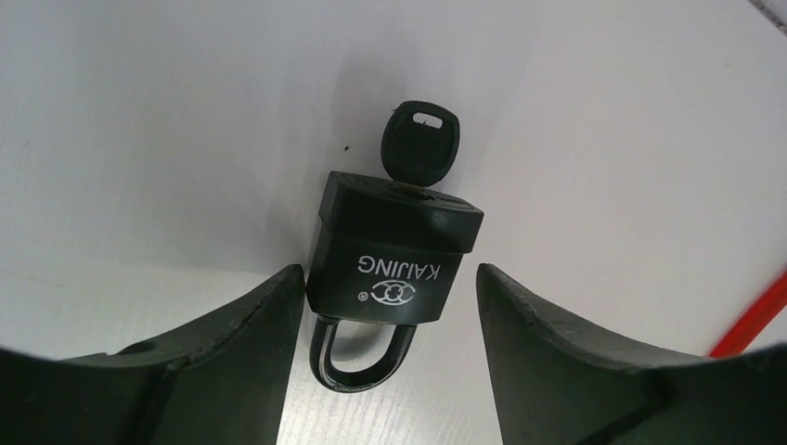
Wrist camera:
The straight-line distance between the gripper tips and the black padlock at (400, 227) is 2.6 cm.
